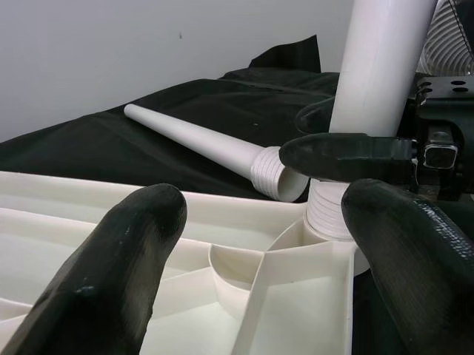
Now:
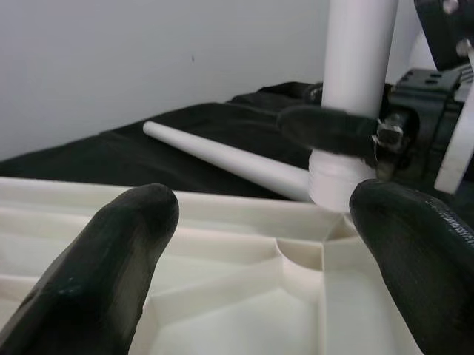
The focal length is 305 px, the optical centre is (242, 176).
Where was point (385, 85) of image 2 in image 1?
moved
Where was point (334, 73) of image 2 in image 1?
moved
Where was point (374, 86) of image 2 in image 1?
moved
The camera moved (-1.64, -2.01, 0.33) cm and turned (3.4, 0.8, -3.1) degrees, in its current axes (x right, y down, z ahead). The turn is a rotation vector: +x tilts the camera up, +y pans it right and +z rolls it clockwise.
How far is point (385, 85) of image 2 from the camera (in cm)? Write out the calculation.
In image 1: it moved, so can't triangulate
Estimated depth ≈ 17.8 cm
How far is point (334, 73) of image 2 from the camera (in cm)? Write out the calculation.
In image 1: it moved, so can't triangulate
Estimated depth ≈ 17.4 cm
